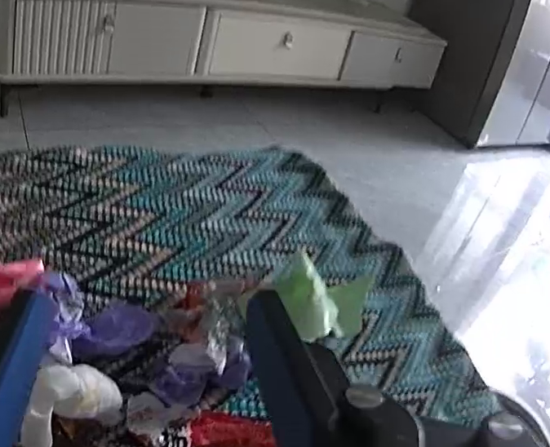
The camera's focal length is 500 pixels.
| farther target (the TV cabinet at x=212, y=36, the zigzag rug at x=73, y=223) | The TV cabinet |
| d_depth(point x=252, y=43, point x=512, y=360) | 0.45 metres |
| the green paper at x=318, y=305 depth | 0.35 metres |
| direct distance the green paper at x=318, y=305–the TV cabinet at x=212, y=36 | 1.35 metres |
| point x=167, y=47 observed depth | 1.45 metres |
